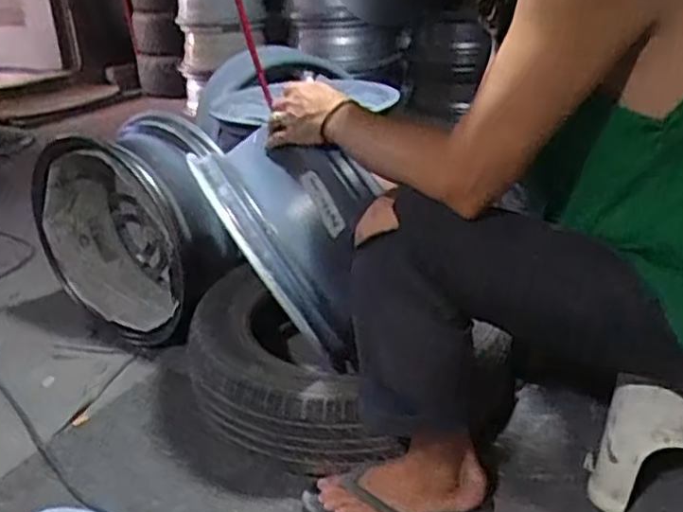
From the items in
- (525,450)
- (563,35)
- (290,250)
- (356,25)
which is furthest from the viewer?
(356,25)

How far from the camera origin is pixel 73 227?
4.538ft

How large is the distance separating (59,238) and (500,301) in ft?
3.149

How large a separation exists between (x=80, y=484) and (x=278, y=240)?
18.65 inches

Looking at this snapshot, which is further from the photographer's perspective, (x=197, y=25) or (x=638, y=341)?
(x=197, y=25)

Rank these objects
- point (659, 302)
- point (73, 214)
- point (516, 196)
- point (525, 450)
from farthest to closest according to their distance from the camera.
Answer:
point (73, 214)
point (525, 450)
point (516, 196)
point (659, 302)

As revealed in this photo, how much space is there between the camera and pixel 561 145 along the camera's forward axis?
67.9 cm

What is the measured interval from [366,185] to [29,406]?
72.4 centimetres

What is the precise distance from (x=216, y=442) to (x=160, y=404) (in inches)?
6.74

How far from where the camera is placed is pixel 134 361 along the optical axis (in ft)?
4.174

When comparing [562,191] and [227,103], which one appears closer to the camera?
[562,191]

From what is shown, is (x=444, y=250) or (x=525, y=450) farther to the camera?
(x=525, y=450)

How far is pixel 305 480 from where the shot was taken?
1.009 meters

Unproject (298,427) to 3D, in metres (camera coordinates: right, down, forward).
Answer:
(-0.059, 0.233, 0.951)

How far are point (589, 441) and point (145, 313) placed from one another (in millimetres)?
830

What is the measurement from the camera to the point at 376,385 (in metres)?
0.782

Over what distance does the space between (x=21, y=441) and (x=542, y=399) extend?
82.7 centimetres

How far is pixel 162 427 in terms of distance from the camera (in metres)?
1.111

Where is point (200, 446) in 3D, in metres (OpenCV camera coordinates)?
(-0.214, 0.288, 1.055)

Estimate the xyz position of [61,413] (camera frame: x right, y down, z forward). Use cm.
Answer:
(-46.7, 26.3, 116.5)

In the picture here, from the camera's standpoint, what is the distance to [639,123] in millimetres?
657

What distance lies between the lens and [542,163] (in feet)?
2.354

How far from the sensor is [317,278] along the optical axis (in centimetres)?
92.4
